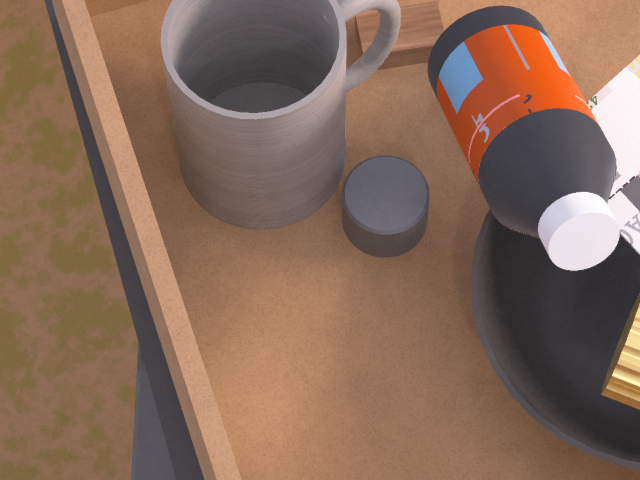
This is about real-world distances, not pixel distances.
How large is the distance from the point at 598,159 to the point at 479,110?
5.6 cm

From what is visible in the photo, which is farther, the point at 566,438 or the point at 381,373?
the point at 381,373

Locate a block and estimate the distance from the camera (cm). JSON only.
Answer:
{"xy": [410, 35], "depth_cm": 100.1}

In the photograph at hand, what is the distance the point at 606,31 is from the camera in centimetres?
102.0

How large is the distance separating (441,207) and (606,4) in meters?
0.139

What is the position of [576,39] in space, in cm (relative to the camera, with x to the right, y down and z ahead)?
(12.6, -9.9, 101.8)

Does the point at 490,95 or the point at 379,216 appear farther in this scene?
the point at 379,216

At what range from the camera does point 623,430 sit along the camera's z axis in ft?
3.024

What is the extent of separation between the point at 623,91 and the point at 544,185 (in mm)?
97

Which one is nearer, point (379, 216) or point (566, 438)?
point (566, 438)

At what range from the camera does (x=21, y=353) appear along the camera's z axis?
71.90 inches

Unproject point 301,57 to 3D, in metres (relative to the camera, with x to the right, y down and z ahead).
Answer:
(-0.009, -0.086, 0.971)

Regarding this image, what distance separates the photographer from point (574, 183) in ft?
2.724

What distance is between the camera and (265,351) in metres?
0.952

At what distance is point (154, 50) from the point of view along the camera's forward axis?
1.017m

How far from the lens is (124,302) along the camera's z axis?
6.055 feet

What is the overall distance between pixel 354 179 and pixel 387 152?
0.143 ft

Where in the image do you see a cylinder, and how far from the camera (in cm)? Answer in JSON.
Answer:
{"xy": [385, 206], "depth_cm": 95.0}

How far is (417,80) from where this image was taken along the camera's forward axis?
100.9 centimetres
